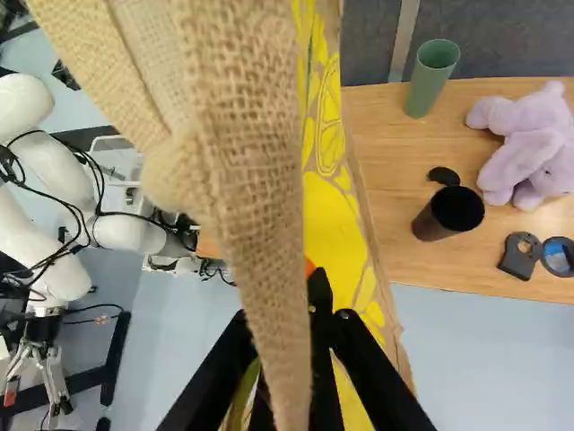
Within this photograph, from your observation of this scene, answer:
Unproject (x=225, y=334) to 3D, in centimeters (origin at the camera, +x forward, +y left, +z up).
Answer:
(11.5, 3.7, -5.9)

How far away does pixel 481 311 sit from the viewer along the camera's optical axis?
1.017 metres

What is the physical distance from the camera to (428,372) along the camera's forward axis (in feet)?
3.332

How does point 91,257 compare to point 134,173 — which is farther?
point 91,257

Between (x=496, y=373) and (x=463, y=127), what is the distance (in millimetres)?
1115

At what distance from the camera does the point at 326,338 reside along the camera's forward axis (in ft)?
0.369

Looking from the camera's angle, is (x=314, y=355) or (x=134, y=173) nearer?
(x=314, y=355)

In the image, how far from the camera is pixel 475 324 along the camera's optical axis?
1010 mm

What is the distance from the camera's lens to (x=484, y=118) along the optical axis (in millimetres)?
528

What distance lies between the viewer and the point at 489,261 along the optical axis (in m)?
0.493

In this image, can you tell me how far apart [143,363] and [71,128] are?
232.1cm

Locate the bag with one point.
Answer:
(256, 162)

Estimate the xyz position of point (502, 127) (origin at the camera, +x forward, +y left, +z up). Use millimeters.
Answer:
(489, -485, 227)

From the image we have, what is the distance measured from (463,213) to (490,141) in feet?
0.954

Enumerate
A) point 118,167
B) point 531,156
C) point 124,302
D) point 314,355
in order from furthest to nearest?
point 124,302
point 118,167
point 531,156
point 314,355

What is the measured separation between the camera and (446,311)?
1052 millimetres

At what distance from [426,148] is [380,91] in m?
0.241

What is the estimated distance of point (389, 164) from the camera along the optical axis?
603mm
